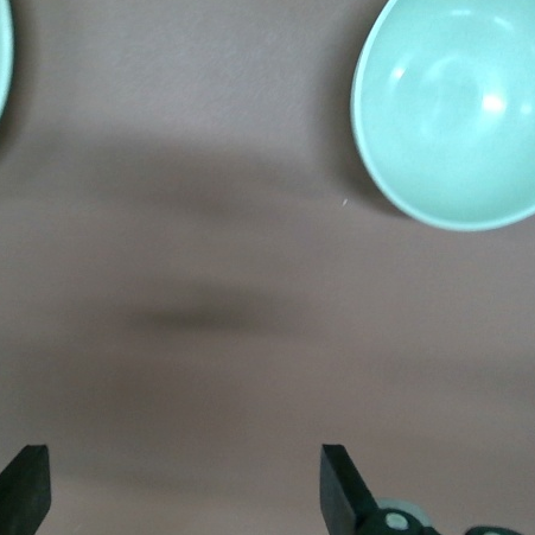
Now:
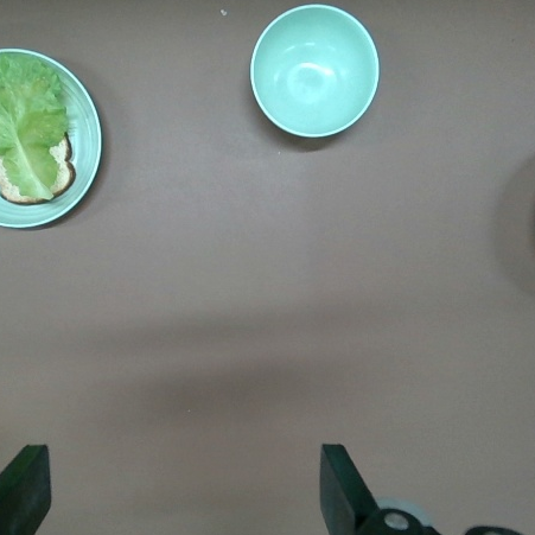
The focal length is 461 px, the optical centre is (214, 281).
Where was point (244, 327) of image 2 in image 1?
[191, 447]
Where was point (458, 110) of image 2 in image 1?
out of view
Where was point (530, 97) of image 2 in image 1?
out of view
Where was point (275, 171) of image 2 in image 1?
[325, 231]
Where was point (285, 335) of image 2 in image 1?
[248, 470]
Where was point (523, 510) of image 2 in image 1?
out of view
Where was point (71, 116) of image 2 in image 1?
out of view
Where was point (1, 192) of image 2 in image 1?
out of view
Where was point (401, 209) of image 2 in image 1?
[494, 349]
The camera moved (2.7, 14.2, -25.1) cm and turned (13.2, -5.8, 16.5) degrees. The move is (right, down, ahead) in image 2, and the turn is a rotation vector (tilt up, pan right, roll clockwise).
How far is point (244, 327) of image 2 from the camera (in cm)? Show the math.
Match in image 1: (191, 447)
Lens distortion: small
Corrected for the turn = (191, 447) rotated by (-13.2, 5.8, -16.5) degrees = (308, 573)
Shift in y = 573 − 327 = 246 px
Pixels from centre = 573 − 281 = 292 px
Depth = (focal length × move down − pixels from centre × move ahead) ÷ shift = (461 × 14.2 − 292 × (-25.1)) ÷ 246 = (6546.2 − (-7329.2)) ÷ 246 = 13875.4 ÷ 246 = 56.4 cm
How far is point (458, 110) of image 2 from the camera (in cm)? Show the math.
Match in image 1: out of view, so can't triangulate
Depth by eye ≈ 53.1 cm
